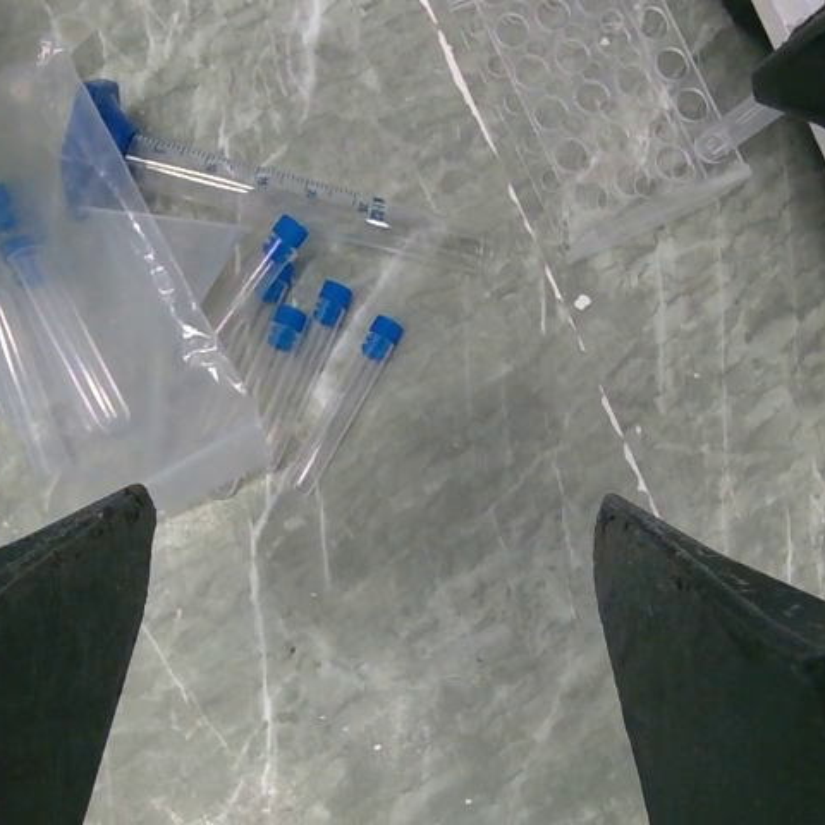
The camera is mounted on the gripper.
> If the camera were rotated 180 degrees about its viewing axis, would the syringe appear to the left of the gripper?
No
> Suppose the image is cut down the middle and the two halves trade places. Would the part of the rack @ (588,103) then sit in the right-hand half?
No
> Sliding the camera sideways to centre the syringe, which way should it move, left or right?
Left
